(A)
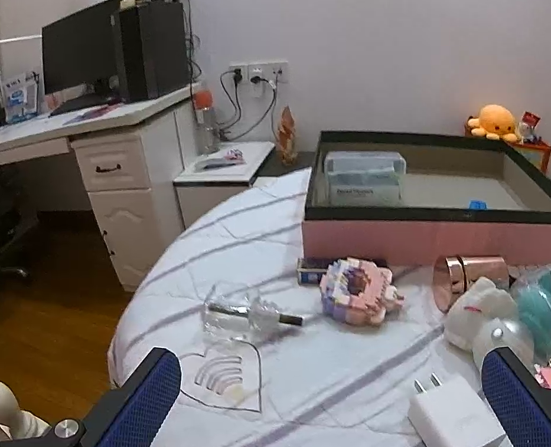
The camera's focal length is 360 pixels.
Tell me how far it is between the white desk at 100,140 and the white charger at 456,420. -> 1228 millimetres
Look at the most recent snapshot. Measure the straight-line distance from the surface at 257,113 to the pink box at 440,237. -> 1310 millimetres
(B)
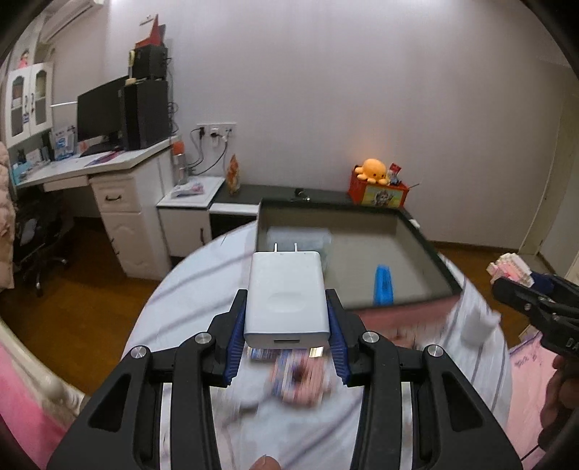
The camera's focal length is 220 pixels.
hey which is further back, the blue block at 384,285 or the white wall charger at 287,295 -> the blue block
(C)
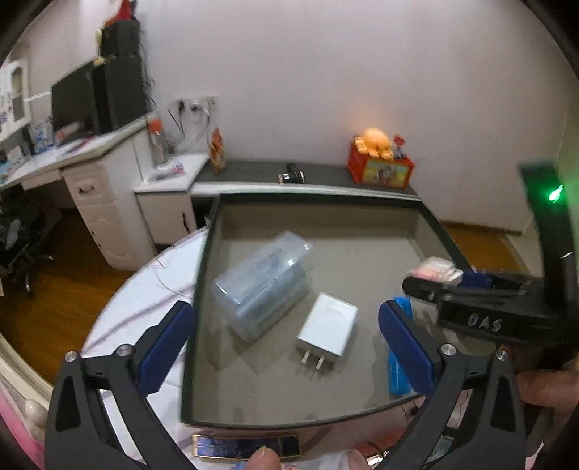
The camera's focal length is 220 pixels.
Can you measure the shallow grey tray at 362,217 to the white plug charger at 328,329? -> 172 millimetres
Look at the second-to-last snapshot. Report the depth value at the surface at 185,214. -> 1072 millimetres
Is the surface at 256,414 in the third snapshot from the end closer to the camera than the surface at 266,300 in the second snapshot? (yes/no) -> no
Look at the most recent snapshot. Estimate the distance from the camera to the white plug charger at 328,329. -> 168 millimetres
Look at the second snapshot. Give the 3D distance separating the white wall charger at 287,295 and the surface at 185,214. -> 1105 millimetres
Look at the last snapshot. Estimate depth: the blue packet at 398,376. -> 141 millimetres
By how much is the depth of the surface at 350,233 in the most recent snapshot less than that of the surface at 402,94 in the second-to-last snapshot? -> 731 millimetres
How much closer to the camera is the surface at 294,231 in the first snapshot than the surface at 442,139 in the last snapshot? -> 697 millimetres
